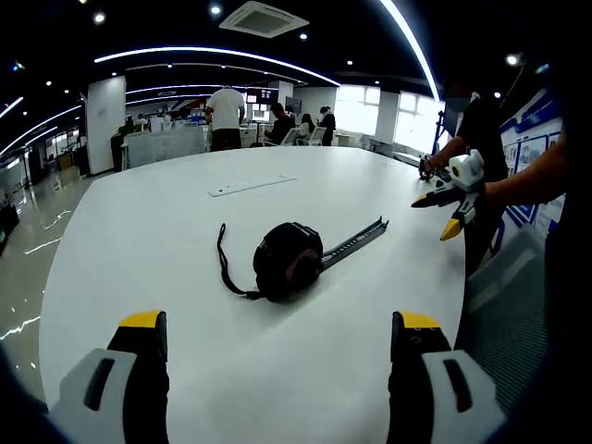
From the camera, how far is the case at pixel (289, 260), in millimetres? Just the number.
204
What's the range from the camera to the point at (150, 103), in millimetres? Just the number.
4200
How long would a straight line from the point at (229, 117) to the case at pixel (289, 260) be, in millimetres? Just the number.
3009
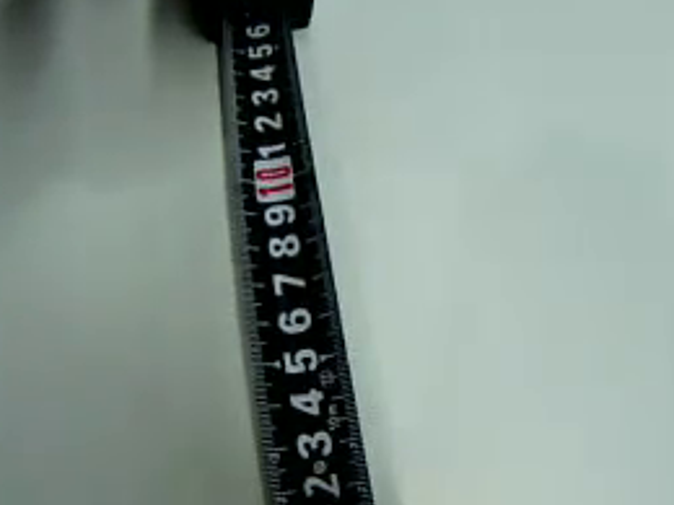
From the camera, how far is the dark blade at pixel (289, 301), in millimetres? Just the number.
127
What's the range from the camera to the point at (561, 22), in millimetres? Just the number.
184
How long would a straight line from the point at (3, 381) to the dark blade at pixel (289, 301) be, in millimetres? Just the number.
93
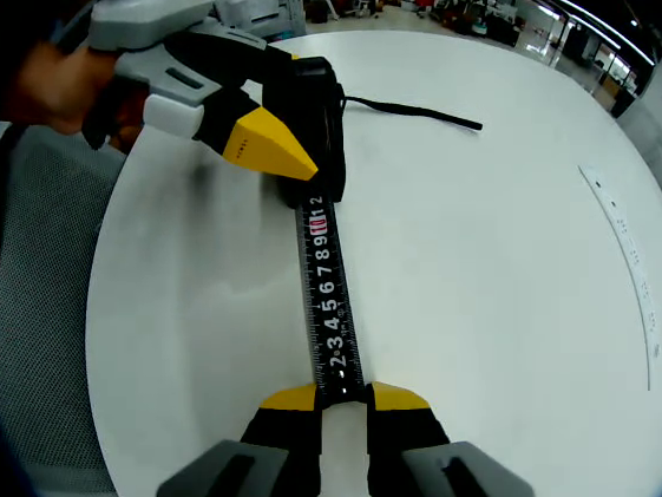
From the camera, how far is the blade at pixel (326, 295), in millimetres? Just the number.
125
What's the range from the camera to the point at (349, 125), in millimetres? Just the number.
209
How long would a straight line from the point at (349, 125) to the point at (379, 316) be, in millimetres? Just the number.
169
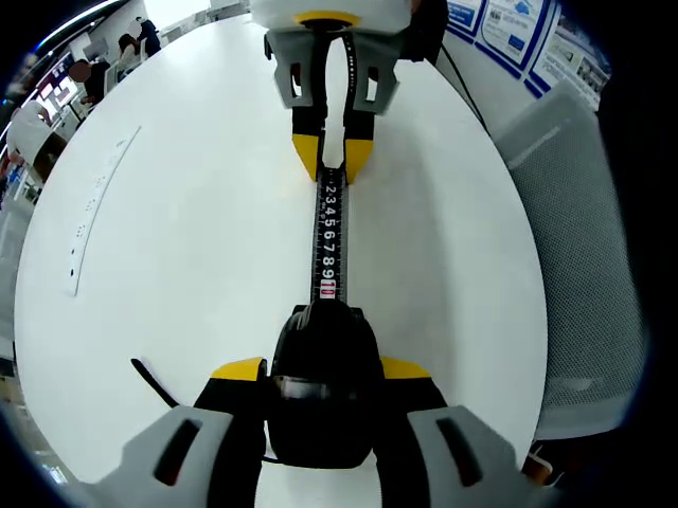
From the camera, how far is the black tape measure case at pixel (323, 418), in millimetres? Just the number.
65
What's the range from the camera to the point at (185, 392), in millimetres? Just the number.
126
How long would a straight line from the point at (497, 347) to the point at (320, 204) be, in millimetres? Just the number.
202
